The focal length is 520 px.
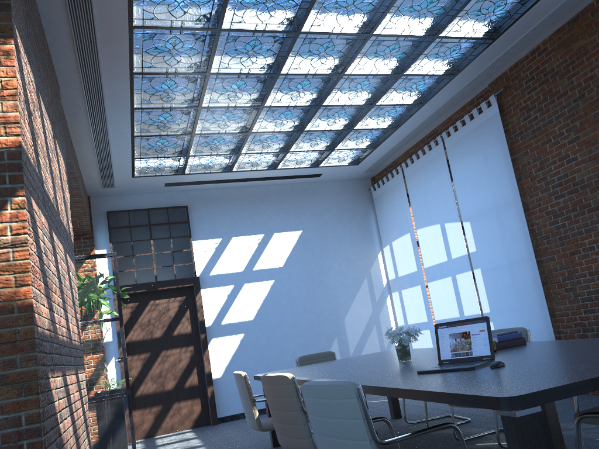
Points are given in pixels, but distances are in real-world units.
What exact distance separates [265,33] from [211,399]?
5828 millimetres

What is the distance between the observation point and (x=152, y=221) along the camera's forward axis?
881cm

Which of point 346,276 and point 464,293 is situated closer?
point 464,293

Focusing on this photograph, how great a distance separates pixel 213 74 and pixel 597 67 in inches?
156

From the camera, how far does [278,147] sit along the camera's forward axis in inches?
310

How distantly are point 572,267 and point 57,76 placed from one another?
582 centimetres

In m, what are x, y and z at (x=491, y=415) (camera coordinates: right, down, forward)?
(2.06, 1.84, 5.57)

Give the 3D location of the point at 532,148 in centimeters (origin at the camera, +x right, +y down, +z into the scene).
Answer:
(280, -116, 623)

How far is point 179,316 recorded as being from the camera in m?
8.70

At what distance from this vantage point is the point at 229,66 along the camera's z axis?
5.40 meters

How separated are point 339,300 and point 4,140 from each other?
24.3 feet

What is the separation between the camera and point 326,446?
8.44 ft

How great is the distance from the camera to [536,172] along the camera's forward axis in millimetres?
6222

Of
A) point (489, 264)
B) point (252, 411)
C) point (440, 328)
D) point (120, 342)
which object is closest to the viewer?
point (440, 328)

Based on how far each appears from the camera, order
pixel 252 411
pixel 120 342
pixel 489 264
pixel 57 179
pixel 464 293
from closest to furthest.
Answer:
pixel 57 179
pixel 252 411
pixel 120 342
pixel 489 264
pixel 464 293

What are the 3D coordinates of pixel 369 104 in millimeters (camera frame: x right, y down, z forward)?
(936, -1871, 6884)

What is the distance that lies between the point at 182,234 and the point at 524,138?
552 cm

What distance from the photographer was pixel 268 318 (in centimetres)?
908

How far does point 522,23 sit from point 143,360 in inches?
278

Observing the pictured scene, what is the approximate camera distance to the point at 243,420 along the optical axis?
8.35 m

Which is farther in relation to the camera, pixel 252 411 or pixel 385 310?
pixel 385 310

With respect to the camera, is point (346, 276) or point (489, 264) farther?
point (346, 276)

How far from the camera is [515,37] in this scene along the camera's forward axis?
5744mm
